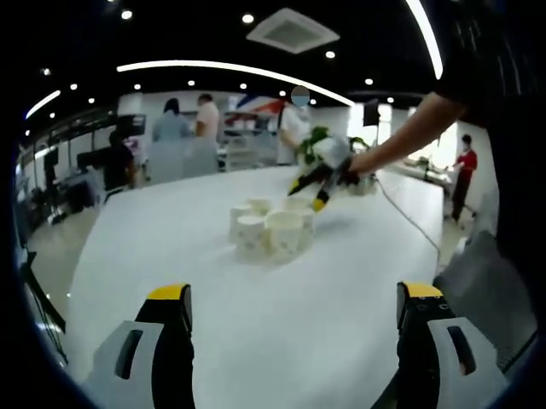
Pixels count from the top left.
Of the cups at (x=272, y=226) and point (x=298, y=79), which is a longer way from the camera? Point (x=298, y=79)
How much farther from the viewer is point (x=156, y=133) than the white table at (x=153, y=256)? Approx. 57 in
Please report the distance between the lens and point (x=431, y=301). Approx. 3 in
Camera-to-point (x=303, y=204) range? Approx. 18 in
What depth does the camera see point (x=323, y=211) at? Approx. 25 in
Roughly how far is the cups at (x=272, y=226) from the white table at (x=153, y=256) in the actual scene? Approx. 12 in
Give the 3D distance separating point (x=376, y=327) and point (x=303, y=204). Approx. 13 in
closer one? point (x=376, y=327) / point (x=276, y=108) Point (x=376, y=327)
